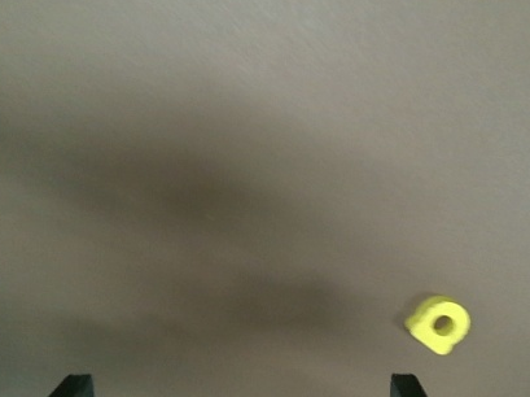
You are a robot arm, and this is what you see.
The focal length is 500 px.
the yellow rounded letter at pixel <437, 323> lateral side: right
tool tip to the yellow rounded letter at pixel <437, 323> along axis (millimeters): 77
